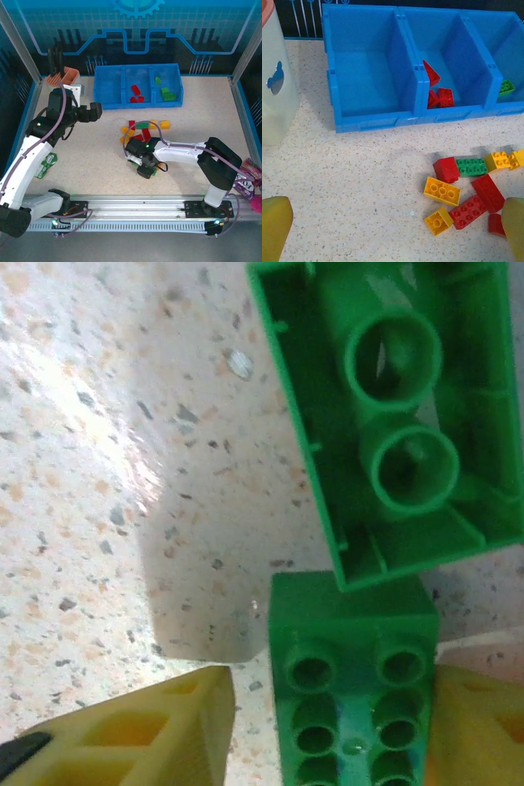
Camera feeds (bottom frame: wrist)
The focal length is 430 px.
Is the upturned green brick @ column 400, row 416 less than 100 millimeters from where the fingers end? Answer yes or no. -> yes
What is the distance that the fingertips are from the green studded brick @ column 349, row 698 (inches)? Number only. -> 0.4
